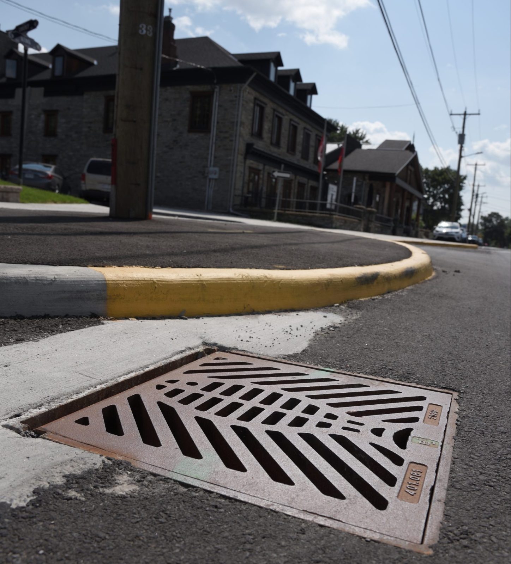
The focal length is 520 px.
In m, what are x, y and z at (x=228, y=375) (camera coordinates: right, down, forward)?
(-0.13, 0.45, 2.51)

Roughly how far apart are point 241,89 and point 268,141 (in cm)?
396

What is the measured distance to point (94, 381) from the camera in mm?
2164

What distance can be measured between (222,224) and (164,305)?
7405mm

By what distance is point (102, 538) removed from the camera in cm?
131

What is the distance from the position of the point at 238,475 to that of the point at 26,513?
1.99 feet

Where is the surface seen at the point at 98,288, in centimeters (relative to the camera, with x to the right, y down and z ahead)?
(-90, 4, 300)

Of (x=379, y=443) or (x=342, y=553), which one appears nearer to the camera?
(x=342, y=553)

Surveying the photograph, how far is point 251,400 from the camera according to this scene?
7.32ft

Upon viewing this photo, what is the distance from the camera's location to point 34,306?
2785mm

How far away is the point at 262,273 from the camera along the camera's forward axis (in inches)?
154

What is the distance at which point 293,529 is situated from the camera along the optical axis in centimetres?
140

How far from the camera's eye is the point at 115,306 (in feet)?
10.1

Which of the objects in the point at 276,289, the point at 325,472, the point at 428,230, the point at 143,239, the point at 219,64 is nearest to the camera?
the point at 325,472

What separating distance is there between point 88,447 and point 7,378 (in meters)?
0.57

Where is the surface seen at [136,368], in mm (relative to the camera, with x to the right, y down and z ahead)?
(-545, 397, 2383)

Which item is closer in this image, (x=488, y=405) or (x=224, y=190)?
(x=488, y=405)

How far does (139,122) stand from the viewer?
8000 mm

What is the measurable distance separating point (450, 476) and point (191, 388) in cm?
110

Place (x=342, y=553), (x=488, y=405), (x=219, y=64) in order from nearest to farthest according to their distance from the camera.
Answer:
1. (x=342, y=553)
2. (x=488, y=405)
3. (x=219, y=64)

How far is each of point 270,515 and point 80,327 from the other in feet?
5.55

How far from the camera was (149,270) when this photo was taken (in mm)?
3377

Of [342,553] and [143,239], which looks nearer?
[342,553]
